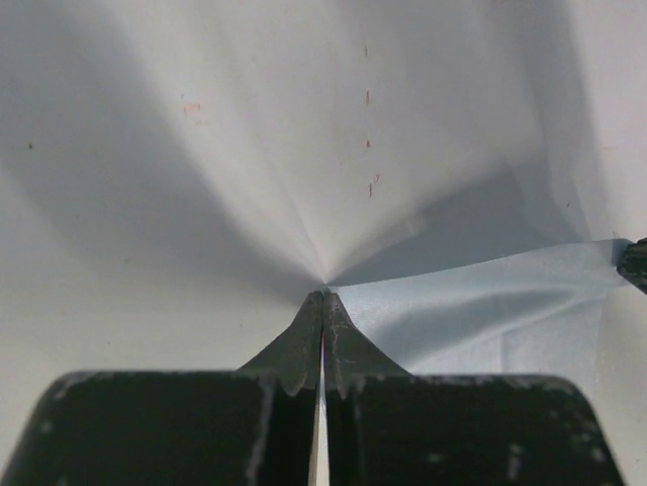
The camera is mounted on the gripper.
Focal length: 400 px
Distance of the surface at (472,334) from the lens?
18 centimetres
I need the actual distance from the surface at (9,282) to the surface at (353,229), not the on-screen one.
12 centimetres
Can you tell if the surface at (9,282) is more than 6 centimetres away from the camera? (Y/N)
Y
I need the actual distance from the surface at (15,153) to the surface at (472,334), not the on-screen one.
18 centimetres
How far is the surface at (500,251) from me, looking through this camera?
16 centimetres
